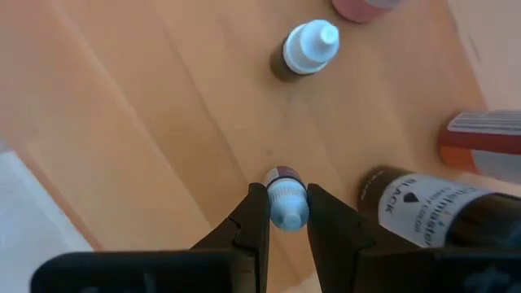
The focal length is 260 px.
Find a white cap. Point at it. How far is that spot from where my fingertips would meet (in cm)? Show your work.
Where the fingertips would meet: at (287, 194), depth ≈ 10.9 cm
White cap: at (312, 44), depth ≈ 8.7 cm
Ahead = object depth − fingertip depth = 8.7 − 10.9 = -2.2 cm
Right of the fingertips ≈ 0.6 cm
Down from the fingertips ≈ -5.3 cm
Distance = √(ahead² + right² + down²) = √((-2.2)² + 0.6² + (-5.3)²) = 5.8 cm
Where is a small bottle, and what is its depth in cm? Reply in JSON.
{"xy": [440, 212], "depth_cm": 9.1}
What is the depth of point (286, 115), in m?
0.134
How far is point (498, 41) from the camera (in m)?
0.148
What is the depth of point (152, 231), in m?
0.131
